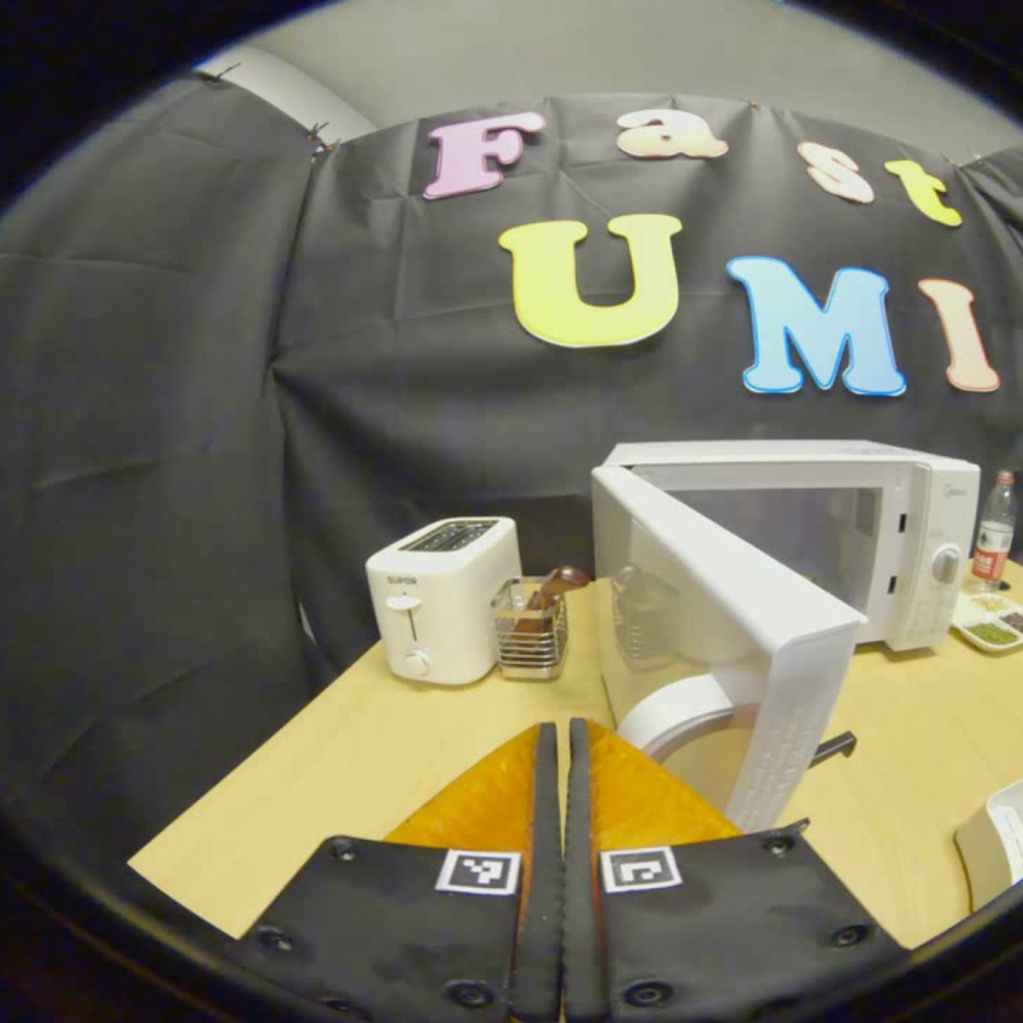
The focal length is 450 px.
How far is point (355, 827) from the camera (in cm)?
26.4
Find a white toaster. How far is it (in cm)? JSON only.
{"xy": [436, 577], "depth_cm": 46.7}
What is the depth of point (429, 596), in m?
0.470
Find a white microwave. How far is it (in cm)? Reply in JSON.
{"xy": [854, 509], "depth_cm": 46.5}
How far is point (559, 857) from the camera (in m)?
0.068
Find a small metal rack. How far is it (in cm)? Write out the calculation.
Location: (526, 623)
Edges: (493, 630), (567, 626)
Span in pixels = √((567 − 493)² + (630 − 626)²) = 74 px
True span ≈ 8.7 cm
Distance = focal length × true span / span in pixels = 450 × 8.7 / 74 = 52.9 cm
